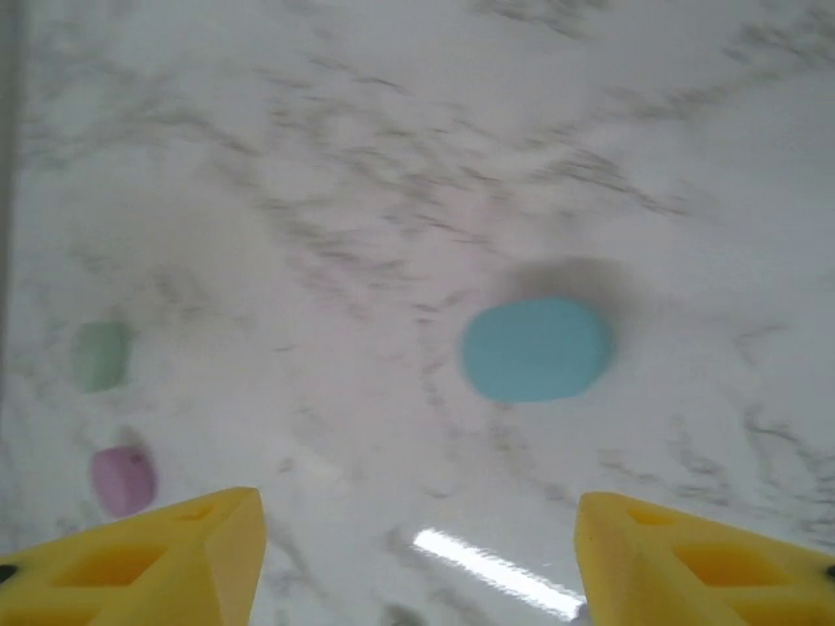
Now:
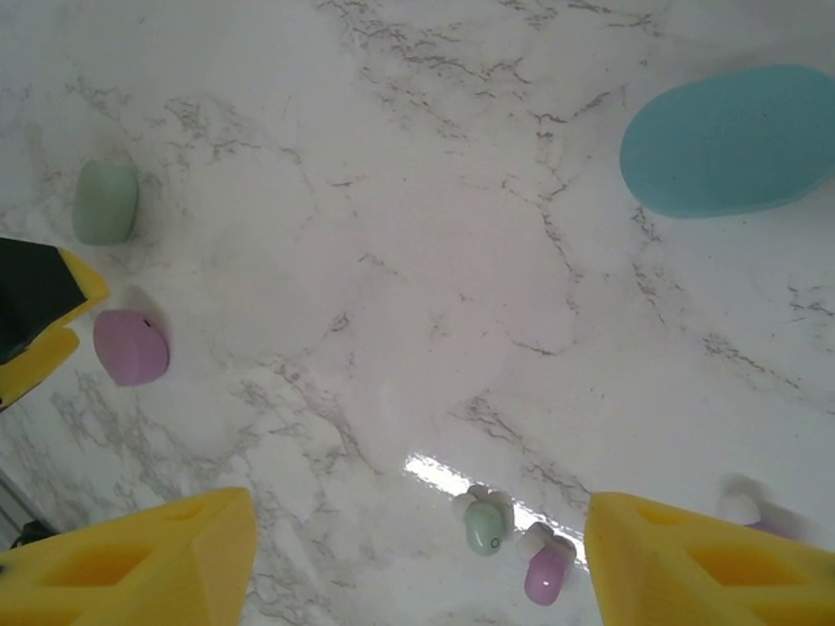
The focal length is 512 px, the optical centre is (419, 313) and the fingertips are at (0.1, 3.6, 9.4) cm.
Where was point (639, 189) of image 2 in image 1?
[474, 382]
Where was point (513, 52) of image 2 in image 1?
[394, 255]
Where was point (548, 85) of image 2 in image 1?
[420, 282]
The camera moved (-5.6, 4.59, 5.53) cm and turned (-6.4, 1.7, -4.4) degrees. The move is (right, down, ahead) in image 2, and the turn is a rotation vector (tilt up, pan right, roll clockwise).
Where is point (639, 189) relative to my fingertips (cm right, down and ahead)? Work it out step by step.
Same point in image 1: (474, 382)
Lens distortion: small
With the camera's turn undone = (474, 382) rotated by (6.4, -1.7, 4.4) degrees = (455, 328)
Shift in x = 455 − 639 = -184 px
Pixels from centre = 455 − 419 = 36 px
Depth = (focal length × move right − pixels from centre × move ahead) / shift = (512 × (-5.6) − 36 × 5.53) / (-184) = (-2867.2 − 199.08) / (-184) = -3066.28 / (-184) = 16.7 cm
Right of the camera = (x − centre x) × depth / focal length = (639 − 419) × 16.7 / 512 = 7.2 cm
Down from the camera = (y − centre y) × depth / focal length = (189 − 313) × 16.7 / 512 = -4.0 cm
From the fingertips = (right, down, depth) − fingertips = (7.2, -4.0, 16.7) − (0.1, 3.6, 9.4) = (7.1, -7.6, 7.3) cm
Between the fingers? no
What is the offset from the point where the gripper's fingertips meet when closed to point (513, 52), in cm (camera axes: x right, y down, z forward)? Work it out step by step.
Same point in image 1: (394, 255)
Lens distortion: small
With the camera's turn undone = (394, 255) rotated by (6.4, -1.7, 4.4) degrees = (385, 194)
Shift in y = 194 − 52 = 142 px
Pixels from centre = 194 − 313 = -119 px
Depth = (focal length × move down − pixels from centre × move ahead) / shift = (512 × 4.59 − (-119) × 5.53) / 142 = (2350.08 − (-658.07)) / 142 = 3008.15 / 142 = 21.2 cm
Right of the camera = (x − centre x) × depth / focal length = (513 − 419) × 21.2 / 512 = 3.9 cm
Down from the camera = (y − centre y) × depth / focal length = (52 − 313) × 21.2 / 512 = -10.8 cm
From the fingertips = (right, down, depth) − fingertips = (3.9, -10.8, 21.2) − (0.1, 3.6, 9.4) = (3.8, -14.4, 11.8) cm
Between the fingers? no
